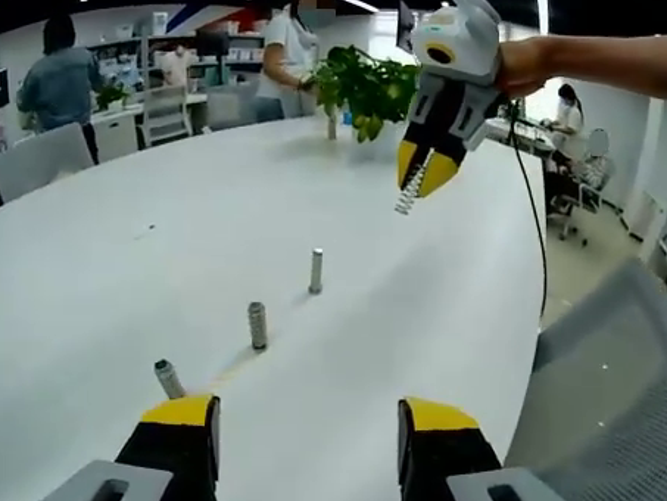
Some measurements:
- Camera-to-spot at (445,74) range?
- Approximately 0.254m.
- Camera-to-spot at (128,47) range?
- Approximately 3.617m.
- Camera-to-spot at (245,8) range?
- Approximately 4.789m.
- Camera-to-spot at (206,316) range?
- Approximately 0.320m.
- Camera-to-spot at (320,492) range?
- Approximately 0.177m.
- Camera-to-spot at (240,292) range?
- Approximately 0.360m.
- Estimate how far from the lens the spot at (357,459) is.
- Approximately 0.204m.
